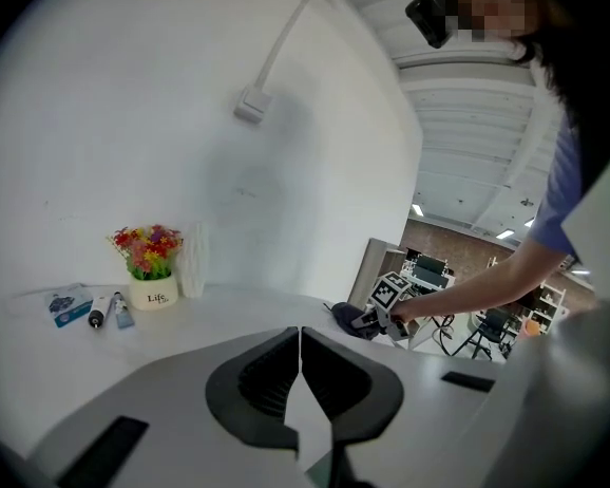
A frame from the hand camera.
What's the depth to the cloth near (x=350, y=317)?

45.1 cm

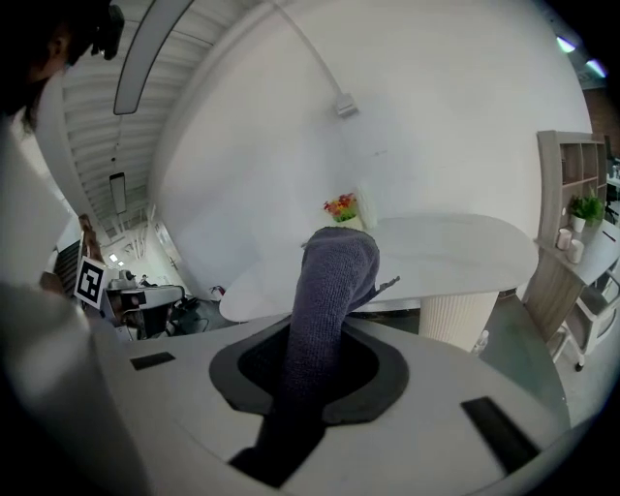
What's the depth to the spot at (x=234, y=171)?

90.4 cm

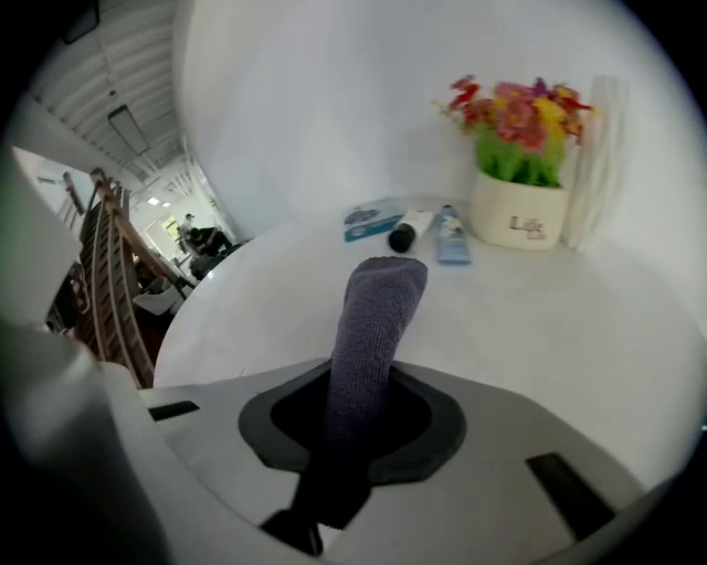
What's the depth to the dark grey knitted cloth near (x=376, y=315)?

9.2 cm

